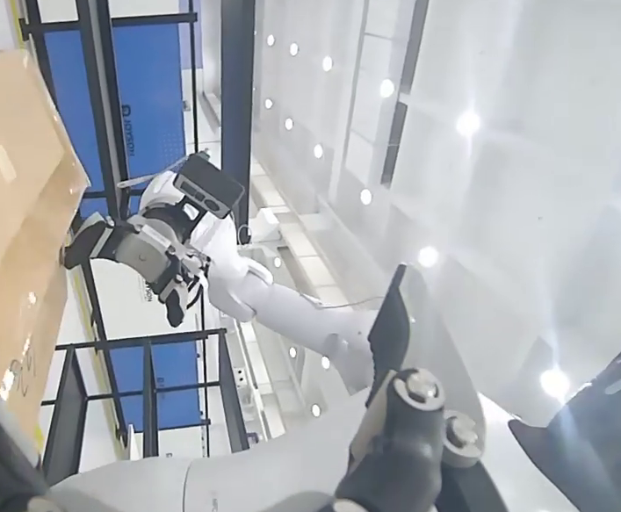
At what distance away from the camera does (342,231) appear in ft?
19.756

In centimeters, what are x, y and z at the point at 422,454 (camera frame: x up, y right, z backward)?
(-3.4, 1.9, -7.8)

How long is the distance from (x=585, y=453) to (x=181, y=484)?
491 millimetres

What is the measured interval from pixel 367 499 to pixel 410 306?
0.052 meters

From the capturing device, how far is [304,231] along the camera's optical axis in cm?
640.9

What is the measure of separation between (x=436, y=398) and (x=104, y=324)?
4169 mm

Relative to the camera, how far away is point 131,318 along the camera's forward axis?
3756 mm

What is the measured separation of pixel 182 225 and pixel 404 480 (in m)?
0.429

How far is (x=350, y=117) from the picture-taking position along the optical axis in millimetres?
5696

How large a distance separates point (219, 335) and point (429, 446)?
1.754m

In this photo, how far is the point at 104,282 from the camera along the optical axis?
3.518 metres

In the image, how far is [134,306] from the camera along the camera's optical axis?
371.1 centimetres

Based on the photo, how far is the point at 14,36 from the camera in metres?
2.198

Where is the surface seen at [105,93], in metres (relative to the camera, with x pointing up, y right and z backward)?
(0.409, -0.496, -0.952)

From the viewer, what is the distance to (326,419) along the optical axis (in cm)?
60.0

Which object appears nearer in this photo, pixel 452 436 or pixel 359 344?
pixel 452 436

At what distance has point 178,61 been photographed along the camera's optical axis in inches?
108.60

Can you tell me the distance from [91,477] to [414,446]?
0.646 m

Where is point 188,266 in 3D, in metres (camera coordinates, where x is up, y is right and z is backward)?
(-0.012, -0.129, -0.441)
